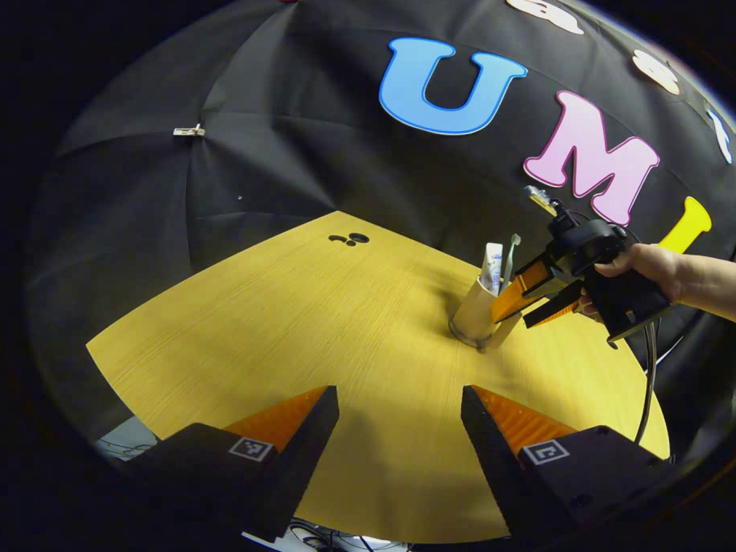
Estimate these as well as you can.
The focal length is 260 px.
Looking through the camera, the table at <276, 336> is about 31 centimeters away.
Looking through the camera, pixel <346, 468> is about 18 centimeters away.
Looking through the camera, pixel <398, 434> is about 22 centimeters away.
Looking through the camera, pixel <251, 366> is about 26 centimeters away.
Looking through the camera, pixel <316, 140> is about 59 centimeters away.
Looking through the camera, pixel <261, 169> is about 61 centimeters away.
